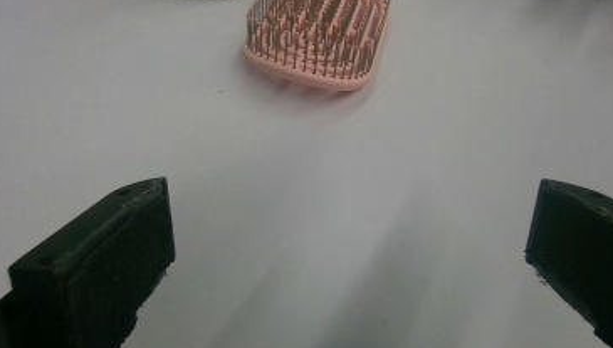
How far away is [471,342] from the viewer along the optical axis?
132 mm

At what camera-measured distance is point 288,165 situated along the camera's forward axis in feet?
0.551

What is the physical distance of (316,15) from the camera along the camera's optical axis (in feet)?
0.684

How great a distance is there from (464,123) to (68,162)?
0.192 m

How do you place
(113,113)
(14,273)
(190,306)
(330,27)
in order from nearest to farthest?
(14,273) < (190,306) < (113,113) < (330,27)

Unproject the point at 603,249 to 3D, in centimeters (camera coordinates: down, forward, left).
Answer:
(1.5, 7.0, -5.9)

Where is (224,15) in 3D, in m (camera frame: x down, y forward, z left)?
(-0.098, 0.226, 0.051)

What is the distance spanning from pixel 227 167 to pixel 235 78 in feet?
0.191

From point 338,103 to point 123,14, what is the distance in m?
0.141

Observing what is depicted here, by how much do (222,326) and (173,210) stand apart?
51 mm

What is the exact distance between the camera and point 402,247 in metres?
0.150

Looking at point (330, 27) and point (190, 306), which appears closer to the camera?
point (190, 306)

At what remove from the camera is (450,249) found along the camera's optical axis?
152 millimetres

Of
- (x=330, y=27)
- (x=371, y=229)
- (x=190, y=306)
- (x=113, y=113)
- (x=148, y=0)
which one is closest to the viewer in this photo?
(x=190, y=306)

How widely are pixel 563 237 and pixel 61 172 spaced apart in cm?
17.8

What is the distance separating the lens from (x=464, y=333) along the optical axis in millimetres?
133

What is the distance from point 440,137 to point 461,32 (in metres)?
0.100

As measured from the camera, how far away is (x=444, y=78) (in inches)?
8.38

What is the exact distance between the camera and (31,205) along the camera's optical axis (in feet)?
0.482

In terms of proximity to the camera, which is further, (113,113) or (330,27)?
(330,27)

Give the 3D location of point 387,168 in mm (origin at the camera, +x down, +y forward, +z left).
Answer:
(-2, 172, -38)

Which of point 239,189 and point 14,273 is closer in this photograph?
point 14,273

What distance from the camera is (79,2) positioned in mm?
219
